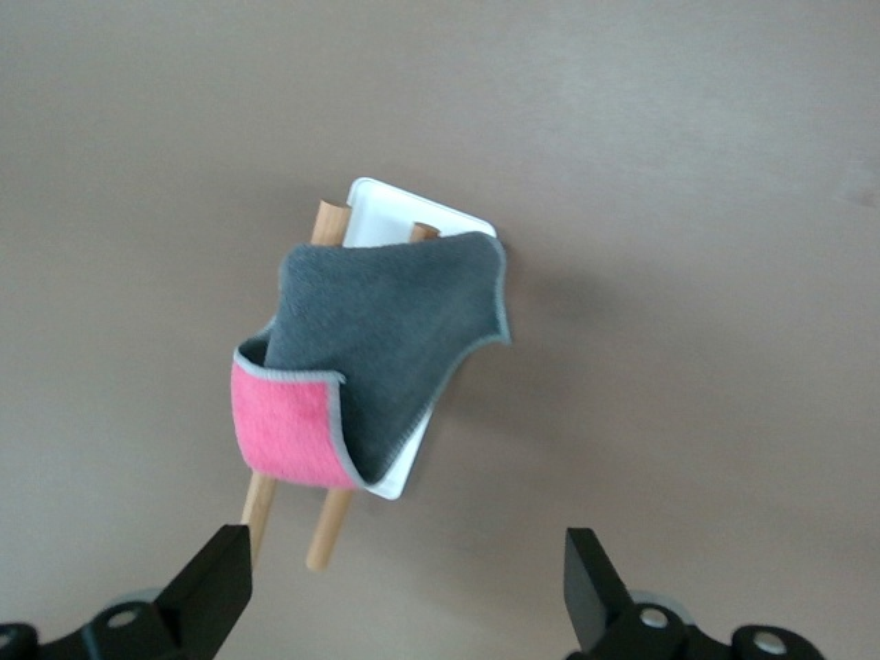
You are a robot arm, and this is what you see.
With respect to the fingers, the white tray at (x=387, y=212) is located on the left.
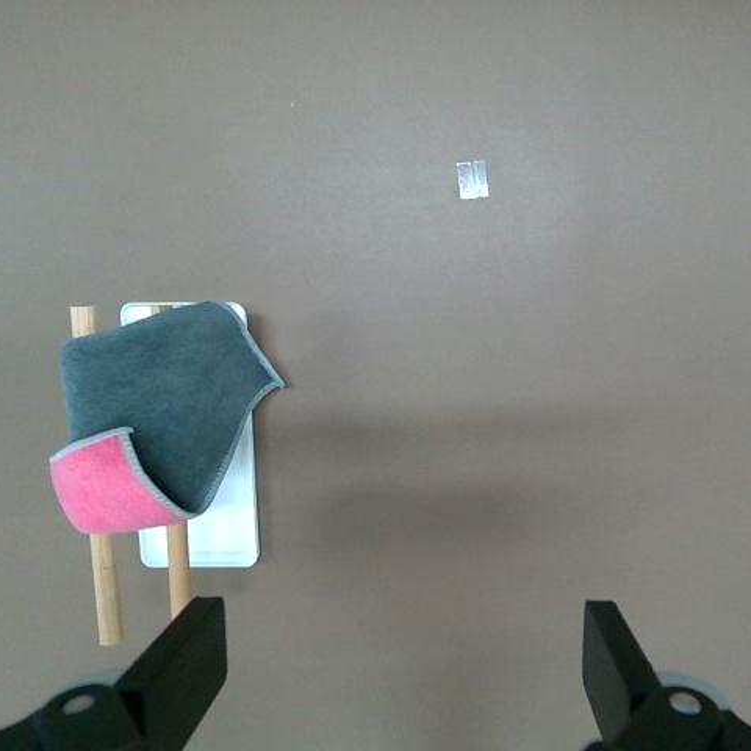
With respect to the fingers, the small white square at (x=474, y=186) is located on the right.
